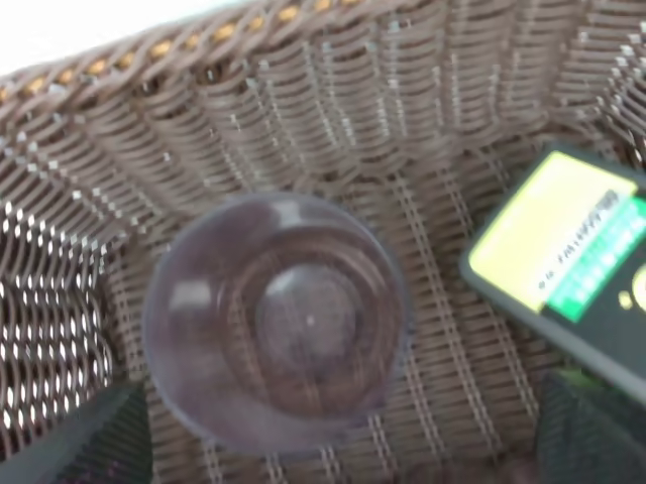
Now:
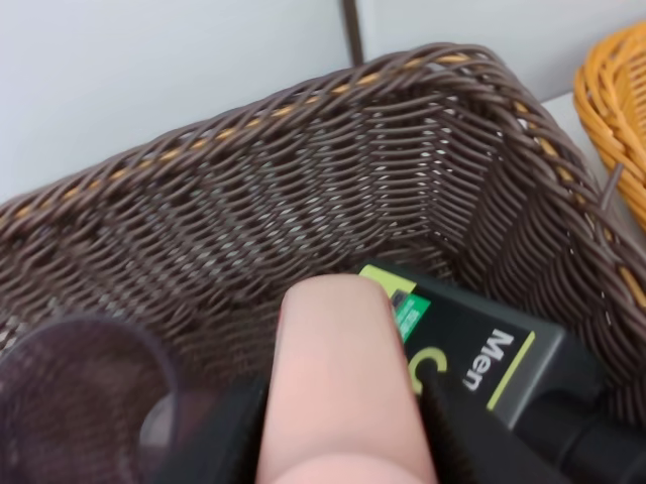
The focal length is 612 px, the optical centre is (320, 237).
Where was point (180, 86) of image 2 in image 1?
out of view
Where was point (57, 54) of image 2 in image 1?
out of view
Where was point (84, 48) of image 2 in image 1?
out of view
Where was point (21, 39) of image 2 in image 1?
out of view
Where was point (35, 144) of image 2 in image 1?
out of view
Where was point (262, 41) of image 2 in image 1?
out of view
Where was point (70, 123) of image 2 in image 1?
out of view
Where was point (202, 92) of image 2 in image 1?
out of view
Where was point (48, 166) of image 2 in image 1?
out of view
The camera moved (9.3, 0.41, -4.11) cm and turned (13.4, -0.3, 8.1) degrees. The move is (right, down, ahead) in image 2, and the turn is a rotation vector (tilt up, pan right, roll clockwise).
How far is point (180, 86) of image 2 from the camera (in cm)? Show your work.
Match in image 1: out of view, so can't triangulate
Depth ~ 40.3 cm
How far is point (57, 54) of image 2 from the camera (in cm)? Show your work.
Match in image 1: out of view, so can't triangulate
Depth ~ 36.8 cm
